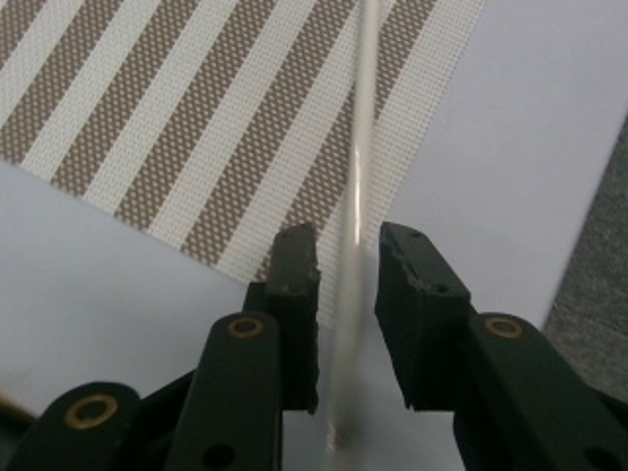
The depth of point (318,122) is 5.1 inches.
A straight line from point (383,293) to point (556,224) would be 2.7 inches long.
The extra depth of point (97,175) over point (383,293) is 1.4 inches.
